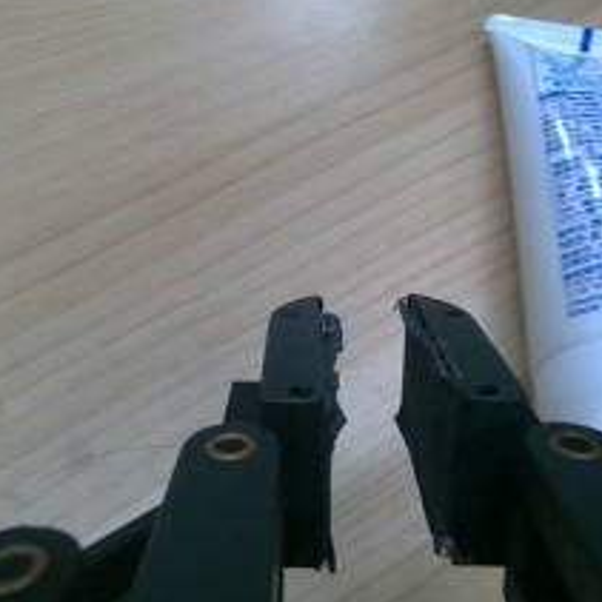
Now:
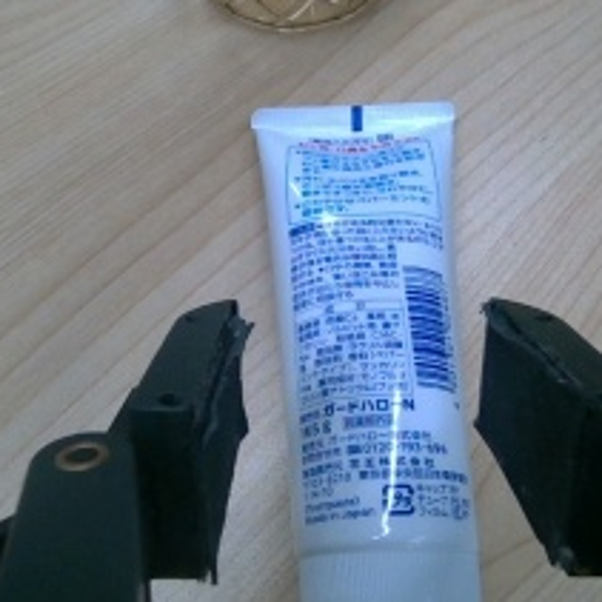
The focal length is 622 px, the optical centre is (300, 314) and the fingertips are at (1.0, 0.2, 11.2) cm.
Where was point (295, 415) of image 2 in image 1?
[550, 233]
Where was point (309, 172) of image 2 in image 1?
[552, 61]
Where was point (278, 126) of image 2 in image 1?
[512, 31]
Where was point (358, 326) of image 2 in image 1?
out of view
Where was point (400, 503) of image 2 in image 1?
out of view
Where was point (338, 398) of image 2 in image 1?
out of view
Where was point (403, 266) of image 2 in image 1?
out of view
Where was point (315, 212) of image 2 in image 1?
[566, 84]
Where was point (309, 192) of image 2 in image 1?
[557, 70]
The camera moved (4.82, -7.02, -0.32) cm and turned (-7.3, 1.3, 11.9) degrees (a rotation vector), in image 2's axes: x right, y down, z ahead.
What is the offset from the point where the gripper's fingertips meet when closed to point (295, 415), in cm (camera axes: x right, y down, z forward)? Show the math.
Same point in image 1: (550, 233)
Lens distortion: small
Without the rotation = (550, 233) rotated by (7.3, -1.3, -11.9) degrees = (510, 102)
Shift in y = 102 - 415 = -313 px
Pixels from centre = 102 - 314 = -212 px
Depth = (focal length × move down - pixels from centre × move ahead) / shift = (622 × (-7.02) - (-212) × (-0.32)) / (-313) = (-4366.44 - 67.84) / (-313) = -4434.28 / (-313) = 14.2 cm
Right of the camera = (x - centre x) × depth / focal length = (295 - 300) × 14.2 / 622 = -0.1 cm
Down from the camera = (y - centre y) × depth / focal length = (415 - 314) × 14.2 / 622 = 2.3 cm
From the fingertips = (right, down, depth) - fingertips = (-0.1, 2.3, 14.2) - (1.0, 0.2, 11.2) = (-1.1, 2.1, 3.0) cm
Is that point where the fingertips would close? no
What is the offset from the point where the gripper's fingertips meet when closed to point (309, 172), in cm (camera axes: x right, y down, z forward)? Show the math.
Same point in image 1: (552, 61)
Lens distortion: small
Without the rotation = (552, 61) rotated by (7.3, -1.3, -11.9) degrees = (483, -83)
Shift in y = -83 - 172 = -255 px
Pixels from centre = -83 - 314 = -397 px
Depth = (focal length × move down - pixels from centre × move ahead) / shift = (622 × (-7.02) - (-397) × (-0.32)) / (-255) = (-4366.44 - 127.04) / (-255) = -4493.48 / (-255) = 17.6 cm
Right of the camera = (x - centre x) × depth / focal length = (309 - 300) × 17.6 / 622 = 0.3 cm
Down from the camera = (y - centre y) × depth / focal length = (172 - 314) × 17.6 / 622 = -4.0 cm
From the fingertips = (right, down, depth) - fingertips = (0.3, -4.0, 17.6) - (1.0, 0.2, 11.2) = (-0.7, -4.2, 6.4) cm
Is that point where the fingertips would close? no
